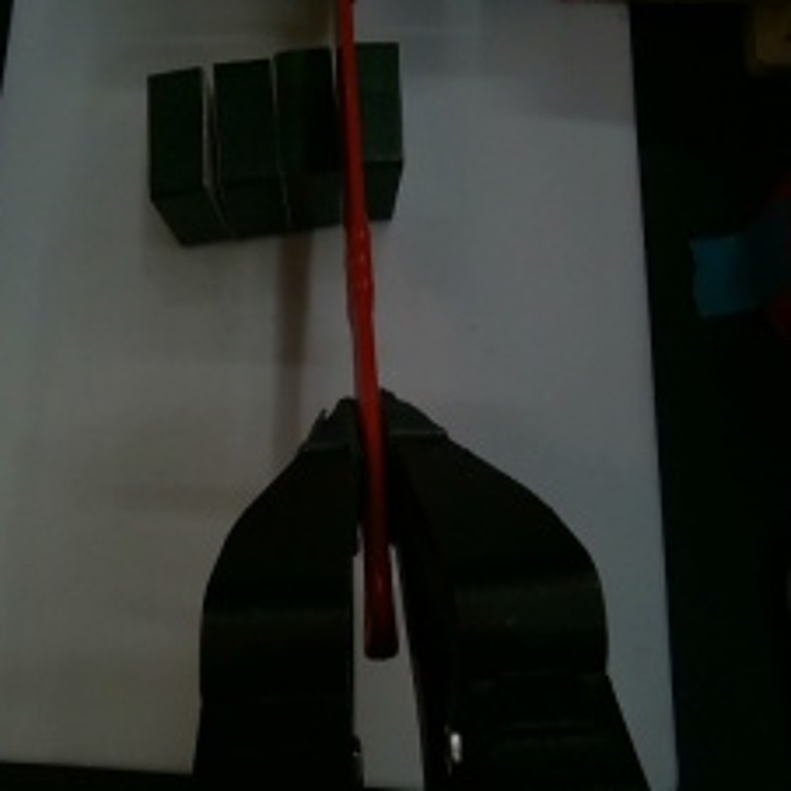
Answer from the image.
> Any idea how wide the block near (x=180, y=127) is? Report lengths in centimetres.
1.9 cm
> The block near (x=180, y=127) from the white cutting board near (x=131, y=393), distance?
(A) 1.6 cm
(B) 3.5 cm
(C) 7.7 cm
(C) 7.7 cm
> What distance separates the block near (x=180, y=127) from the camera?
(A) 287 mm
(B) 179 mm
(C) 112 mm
(B) 179 mm
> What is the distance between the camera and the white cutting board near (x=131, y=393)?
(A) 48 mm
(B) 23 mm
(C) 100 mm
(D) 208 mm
(D) 208 mm
